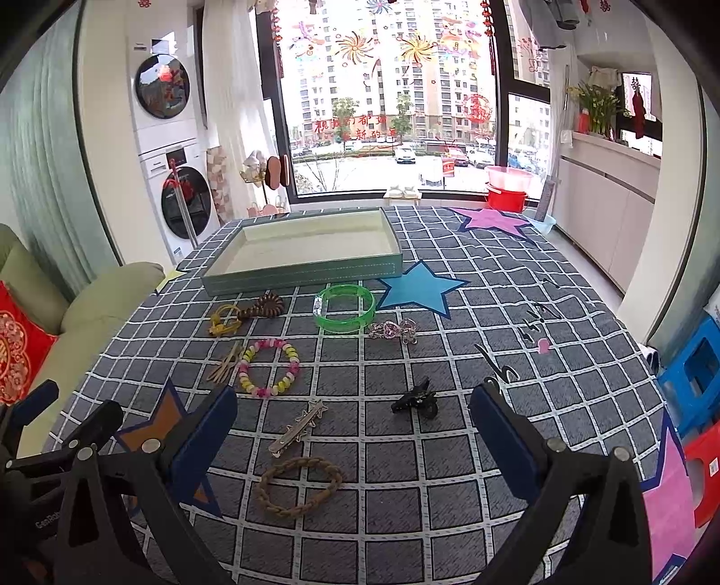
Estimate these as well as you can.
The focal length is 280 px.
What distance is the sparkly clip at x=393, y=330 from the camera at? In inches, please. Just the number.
11.0
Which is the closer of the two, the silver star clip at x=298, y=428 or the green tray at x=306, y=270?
silver star clip
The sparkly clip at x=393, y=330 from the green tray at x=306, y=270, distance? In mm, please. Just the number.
147
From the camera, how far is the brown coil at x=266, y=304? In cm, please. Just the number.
33.5
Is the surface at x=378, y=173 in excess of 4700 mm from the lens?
Nope.
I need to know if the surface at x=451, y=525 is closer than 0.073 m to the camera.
Nope.
